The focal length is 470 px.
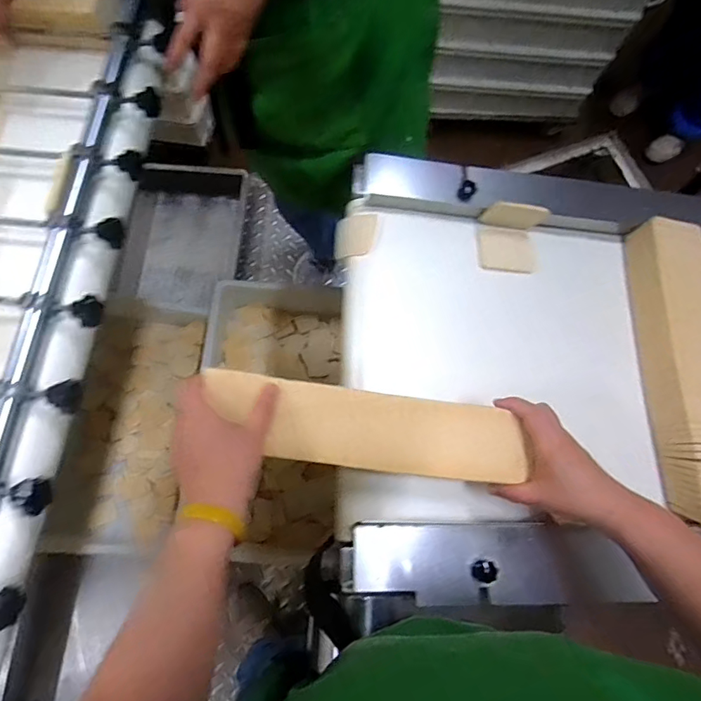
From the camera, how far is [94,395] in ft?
4.179

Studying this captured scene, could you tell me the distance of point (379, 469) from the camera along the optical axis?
0.476 m

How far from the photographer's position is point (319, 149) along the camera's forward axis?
75.3cm

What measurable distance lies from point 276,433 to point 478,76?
1.550m

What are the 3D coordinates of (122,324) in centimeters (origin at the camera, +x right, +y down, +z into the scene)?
(-63.7, -7.2, 132.8)

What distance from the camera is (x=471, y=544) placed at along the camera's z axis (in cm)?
53.3

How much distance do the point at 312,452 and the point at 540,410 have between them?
236 mm

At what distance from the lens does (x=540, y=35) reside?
4.404ft

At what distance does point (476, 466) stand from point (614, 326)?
301 millimetres

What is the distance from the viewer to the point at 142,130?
622 mm

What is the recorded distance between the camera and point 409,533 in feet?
1.746

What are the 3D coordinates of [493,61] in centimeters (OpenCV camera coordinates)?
(44.6, -90.4, 148.3)

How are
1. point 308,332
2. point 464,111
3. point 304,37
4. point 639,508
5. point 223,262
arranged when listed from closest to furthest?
point 639,508
point 304,37
point 308,332
point 223,262
point 464,111

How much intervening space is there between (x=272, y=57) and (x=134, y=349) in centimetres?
97.2

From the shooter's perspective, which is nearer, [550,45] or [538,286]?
[538,286]

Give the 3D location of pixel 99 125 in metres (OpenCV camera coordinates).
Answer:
(-0.295, -0.264, 0.557)

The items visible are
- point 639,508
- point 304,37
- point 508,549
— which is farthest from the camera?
point 304,37

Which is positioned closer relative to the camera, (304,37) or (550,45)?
(304,37)

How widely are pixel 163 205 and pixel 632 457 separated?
1511 millimetres

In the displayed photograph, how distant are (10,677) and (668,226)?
64.34 inches

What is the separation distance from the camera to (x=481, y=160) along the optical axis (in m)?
1.865

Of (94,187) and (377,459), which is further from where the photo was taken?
(94,187)

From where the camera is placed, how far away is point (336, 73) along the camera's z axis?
632 millimetres
